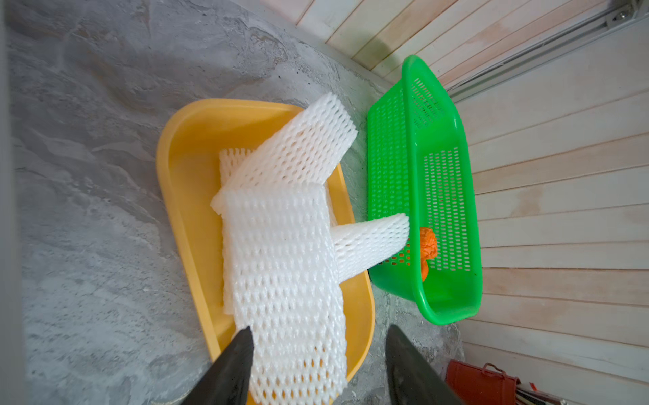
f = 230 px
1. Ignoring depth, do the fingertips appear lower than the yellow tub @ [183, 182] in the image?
Yes.
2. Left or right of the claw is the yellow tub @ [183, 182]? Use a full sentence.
To center on the yellow tub, the arm must translate left.
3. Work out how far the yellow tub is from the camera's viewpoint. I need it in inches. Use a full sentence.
In camera coordinates, the yellow tub has a depth of 7.5 in.
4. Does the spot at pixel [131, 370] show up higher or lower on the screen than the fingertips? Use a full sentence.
The spot at pixel [131, 370] is lower in the 2D image.
